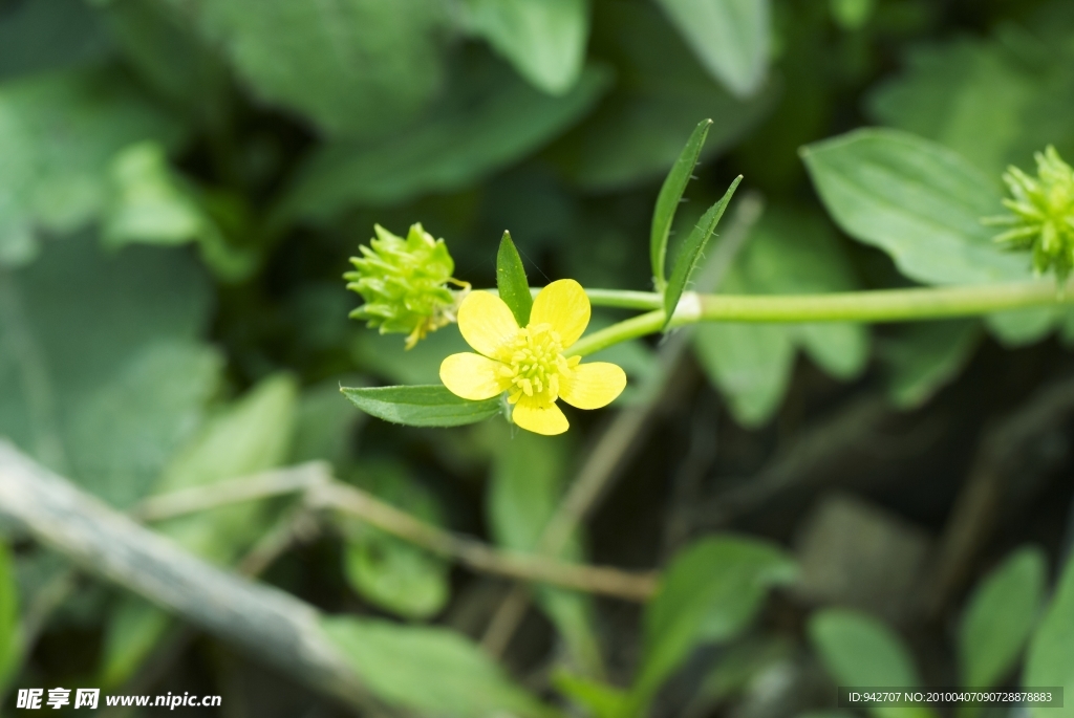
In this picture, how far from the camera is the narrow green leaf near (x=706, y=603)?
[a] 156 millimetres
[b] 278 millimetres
a
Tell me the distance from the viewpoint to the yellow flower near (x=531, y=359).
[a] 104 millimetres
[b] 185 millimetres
a
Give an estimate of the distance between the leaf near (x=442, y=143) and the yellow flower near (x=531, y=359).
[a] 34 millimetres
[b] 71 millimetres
b
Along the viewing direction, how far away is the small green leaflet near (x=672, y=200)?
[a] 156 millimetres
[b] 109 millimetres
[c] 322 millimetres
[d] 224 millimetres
b
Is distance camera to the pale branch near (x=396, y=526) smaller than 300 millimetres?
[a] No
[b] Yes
b
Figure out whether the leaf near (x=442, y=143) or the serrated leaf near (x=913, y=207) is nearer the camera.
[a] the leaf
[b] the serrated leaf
b
